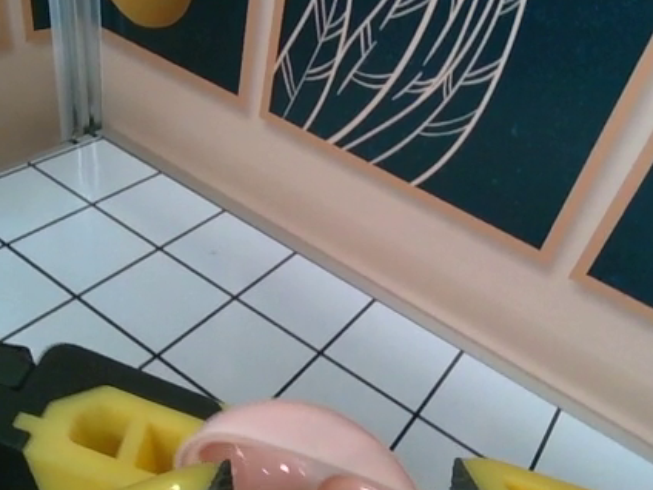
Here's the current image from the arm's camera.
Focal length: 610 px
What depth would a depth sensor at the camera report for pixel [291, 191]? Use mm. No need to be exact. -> 670 millimeters
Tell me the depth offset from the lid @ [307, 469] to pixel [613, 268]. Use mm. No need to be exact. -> 398 millimeters
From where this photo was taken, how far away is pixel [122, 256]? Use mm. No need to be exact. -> 593 millimeters
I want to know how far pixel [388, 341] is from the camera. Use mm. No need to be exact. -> 569 millimeters
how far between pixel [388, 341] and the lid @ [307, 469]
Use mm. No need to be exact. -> 470 millimeters
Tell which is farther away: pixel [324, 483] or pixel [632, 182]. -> pixel [632, 182]
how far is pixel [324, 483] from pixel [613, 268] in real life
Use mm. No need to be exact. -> 464 millimeters
